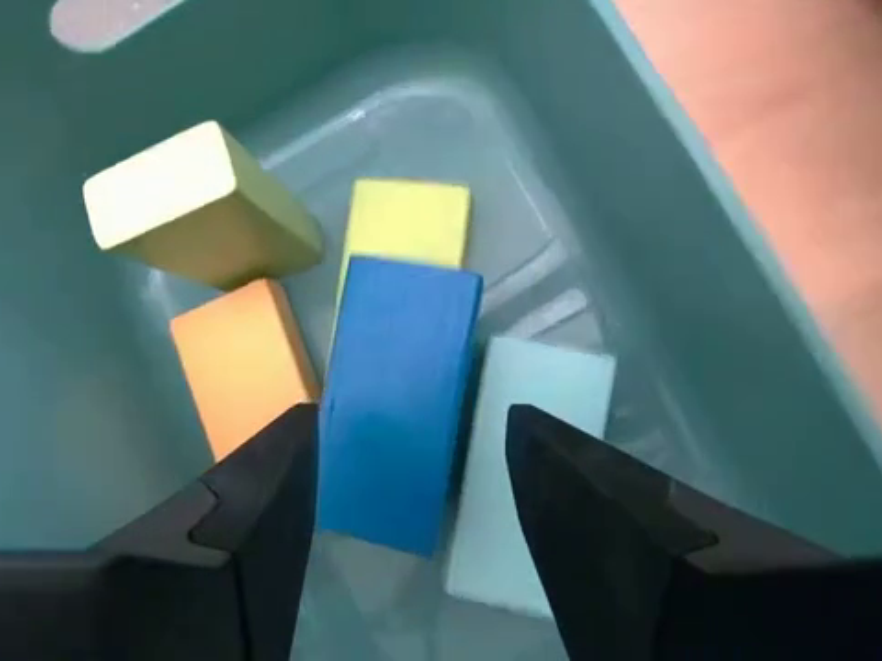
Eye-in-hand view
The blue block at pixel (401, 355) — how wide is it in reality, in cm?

3.0

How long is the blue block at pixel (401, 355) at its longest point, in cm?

6.0

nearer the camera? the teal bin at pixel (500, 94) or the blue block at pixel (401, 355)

blue block

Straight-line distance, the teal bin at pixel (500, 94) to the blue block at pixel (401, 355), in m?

0.076

